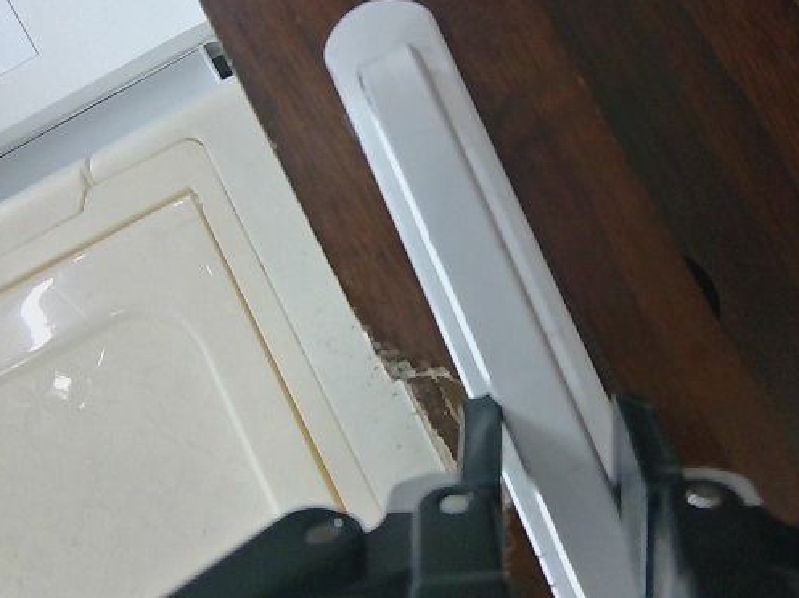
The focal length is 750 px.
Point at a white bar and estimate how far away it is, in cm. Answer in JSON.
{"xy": [495, 299], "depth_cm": 15.4}
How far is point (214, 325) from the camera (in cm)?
28.3
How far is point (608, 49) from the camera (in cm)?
27.5
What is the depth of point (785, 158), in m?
0.265
